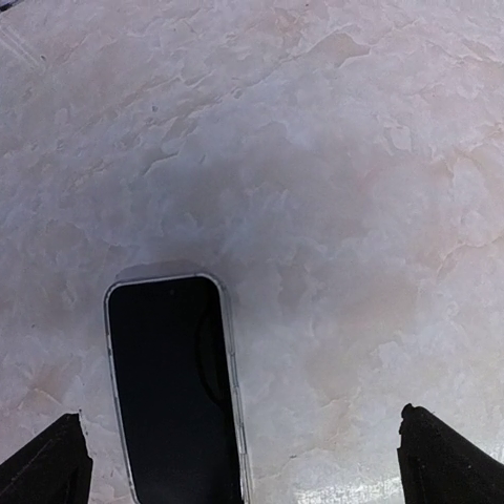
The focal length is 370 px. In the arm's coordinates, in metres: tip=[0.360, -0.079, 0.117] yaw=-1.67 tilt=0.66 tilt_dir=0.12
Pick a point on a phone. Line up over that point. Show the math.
Phone: at (170, 345)
Spot straight below the gripper: (274, 377)
Gap right in the image ≈ -0.057 m
Gap up in the image ≈ 0.018 m
Image right, in the arm's axes = (cos(yaw), sin(yaw)) = (cos(-1.67), sin(-1.67)) = (-0.099, -0.995)
Image up, in the arm's axes = (-sin(yaw), cos(yaw)) = (0.995, -0.099)
Move = gap right × image right + gap up × image up = -0.057 × (-0.099, -0.995) + 0.018 × (0.995, -0.099) = (0.024, 0.055) m
Goal = tip + move = (0.360, -0.079) + (0.024, 0.055) = (0.384, -0.024) m
Distance to move = √(0.024² + 0.055²) = 0.060 m
Lined up before the move (within 0.02 m)? 0.060 ≥ 0.02, so no
